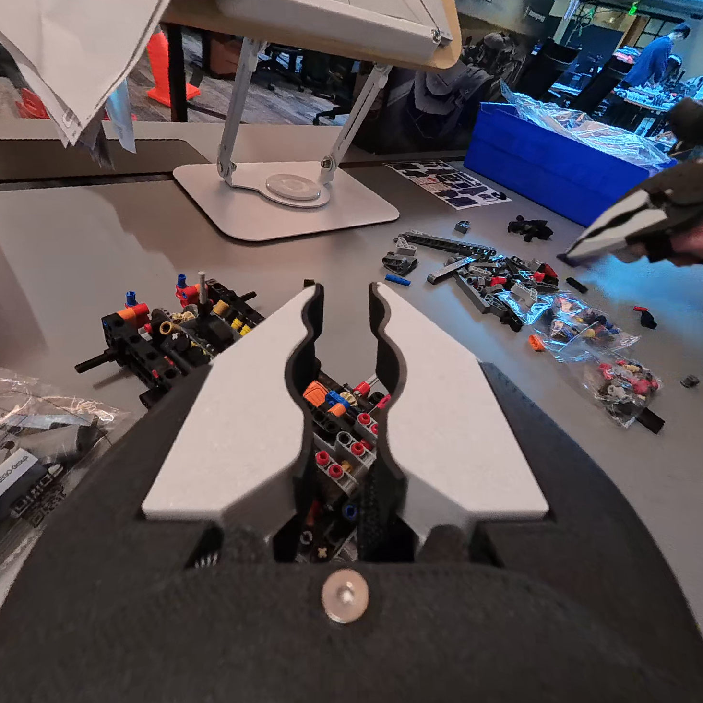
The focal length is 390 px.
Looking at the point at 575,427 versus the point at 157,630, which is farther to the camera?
the point at 575,427

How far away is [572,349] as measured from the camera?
322 millimetres

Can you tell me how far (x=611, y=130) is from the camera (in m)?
0.644

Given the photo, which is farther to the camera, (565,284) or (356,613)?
(565,284)

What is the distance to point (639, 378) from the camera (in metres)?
0.318

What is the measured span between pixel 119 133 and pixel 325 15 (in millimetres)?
217

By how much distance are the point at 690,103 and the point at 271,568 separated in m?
0.505

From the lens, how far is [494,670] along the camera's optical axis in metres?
0.046

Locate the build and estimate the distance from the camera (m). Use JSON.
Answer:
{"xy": [186, 330], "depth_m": 0.219}

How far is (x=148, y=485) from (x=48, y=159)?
455 millimetres

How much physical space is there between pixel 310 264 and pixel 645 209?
1.265ft

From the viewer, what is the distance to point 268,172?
0.456 metres

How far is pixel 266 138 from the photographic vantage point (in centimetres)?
55.7

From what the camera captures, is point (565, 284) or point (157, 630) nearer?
point (157, 630)

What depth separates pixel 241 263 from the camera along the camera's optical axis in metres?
0.321

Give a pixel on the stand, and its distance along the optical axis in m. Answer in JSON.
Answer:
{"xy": [285, 196], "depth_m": 0.408}

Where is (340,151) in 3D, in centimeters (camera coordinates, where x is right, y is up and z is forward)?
(-1.4, 24.6, 45.4)

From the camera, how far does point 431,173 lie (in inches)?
24.12

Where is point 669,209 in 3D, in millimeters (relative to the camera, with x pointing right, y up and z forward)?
(338, 154, 406)
